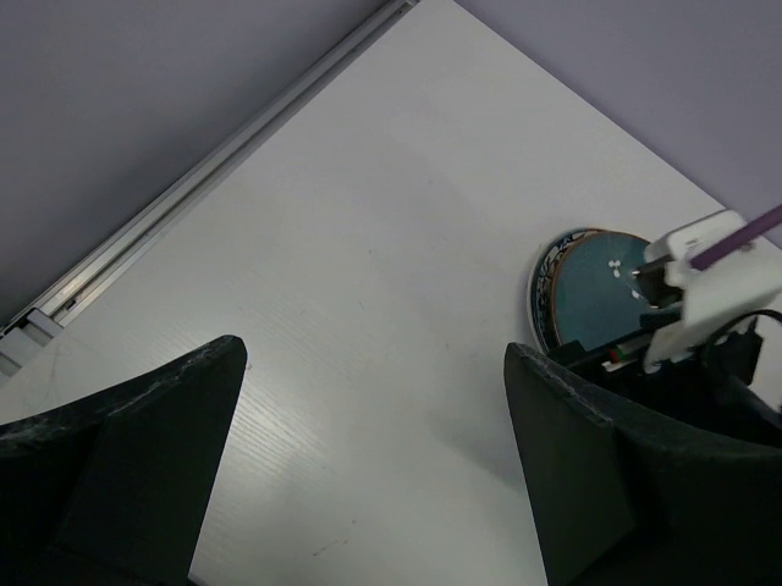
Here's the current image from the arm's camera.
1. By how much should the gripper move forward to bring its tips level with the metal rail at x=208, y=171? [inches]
12.0 inches
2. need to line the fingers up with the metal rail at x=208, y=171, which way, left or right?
left
